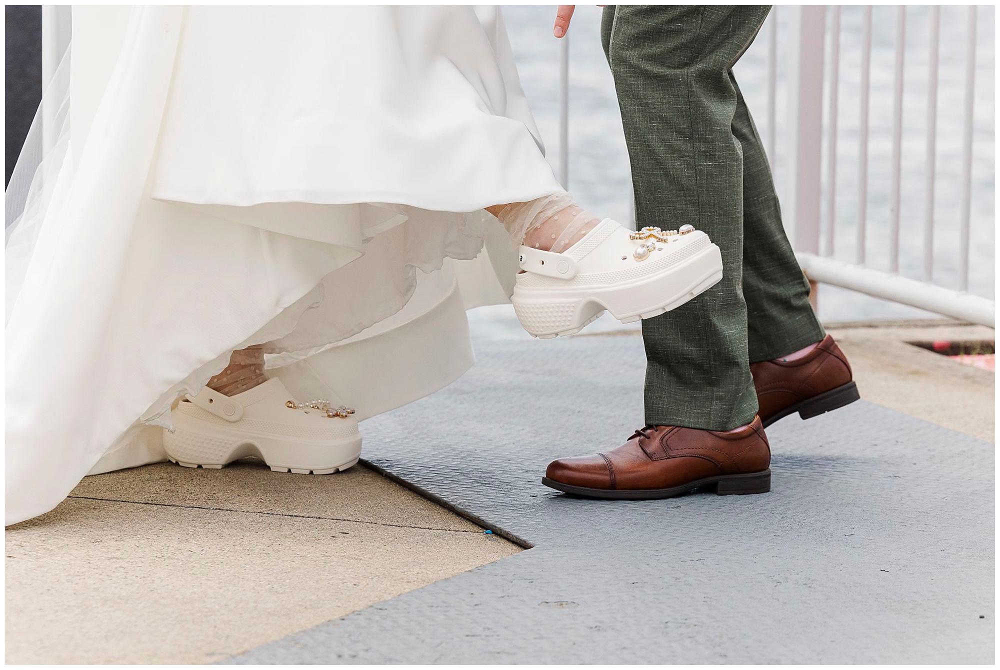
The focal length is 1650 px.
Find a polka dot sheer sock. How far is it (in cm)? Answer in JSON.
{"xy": [546, 222], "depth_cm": 199.8}
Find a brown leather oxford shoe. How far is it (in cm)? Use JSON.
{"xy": [670, 465], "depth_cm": 209.6}
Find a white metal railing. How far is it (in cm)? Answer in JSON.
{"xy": [812, 145], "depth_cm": 358.7}
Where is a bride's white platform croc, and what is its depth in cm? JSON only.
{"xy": [613, 277], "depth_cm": 193.4}
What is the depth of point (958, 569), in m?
1.863
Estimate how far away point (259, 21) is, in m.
1.883
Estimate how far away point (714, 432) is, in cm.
211.0
